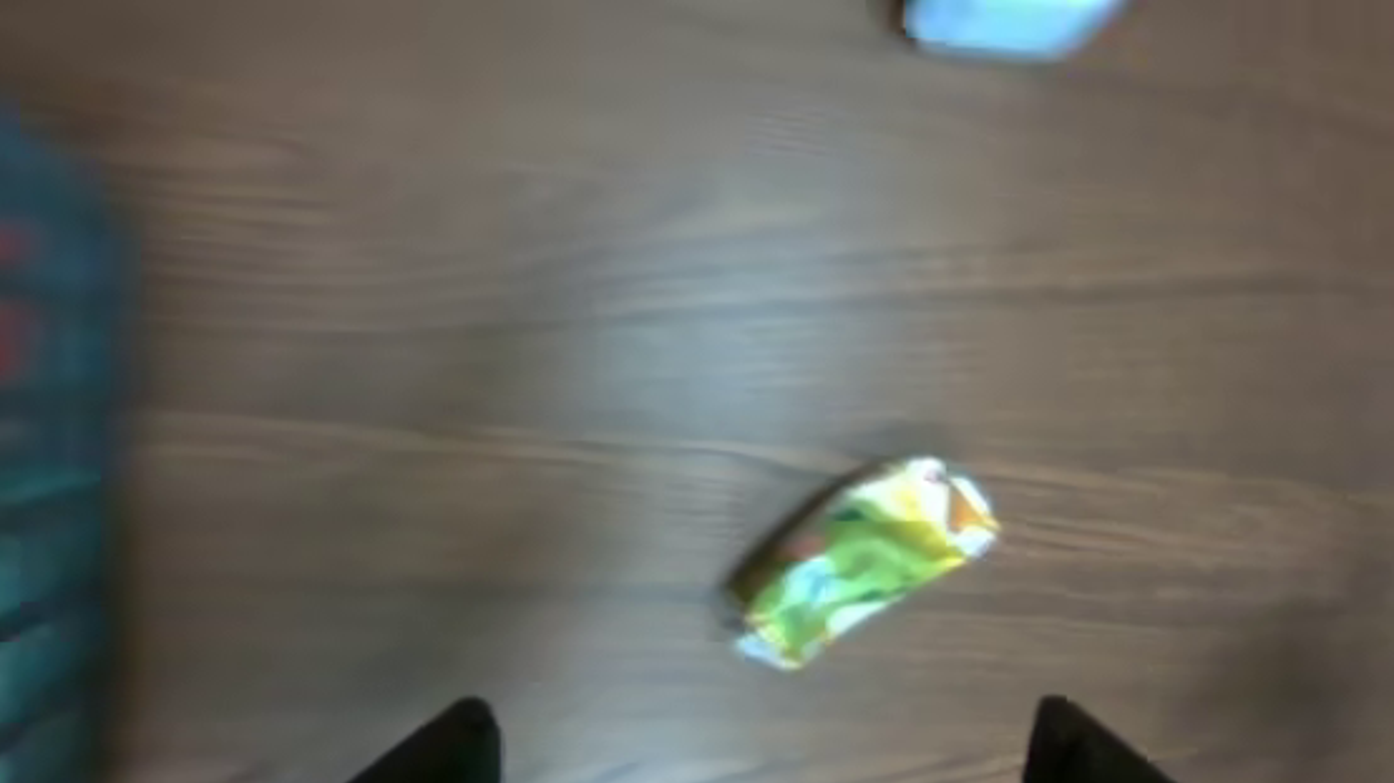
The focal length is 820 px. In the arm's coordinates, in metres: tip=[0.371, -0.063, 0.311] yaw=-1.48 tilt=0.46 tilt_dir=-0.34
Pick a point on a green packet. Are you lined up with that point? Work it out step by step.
Green packet: at (899, 527)
Going straight down, the gripper lands at: (612, 495)
Error right in the image ~ 0.132 m
Error up in the image ~ -0.012 m
Image right, in the arm's axes = (cos(yaw), sin(yaw)) = (cos(-1.48), sin(-1.48)) = (0.091, -0.996)
Image up, in the arm's axes = (-sin(yaw), cos(yaw)) = (0.996, 0.091)
Move = error right * image right + error up * image up = 0.132 * (0.091, -0.996) + (-0.012) * (0.996, 0.091) = (0.000, -0.133) m
New position = tip + move = (0.371, -0.063) + (0.000, -0.133) = (0.371, -0.196) m
Length of the move = sqrt(0.000**2 + (-0.133)**2) = 0.133 m
Lined up (within 0.02 m)? 0.133 >= 0.02, so no
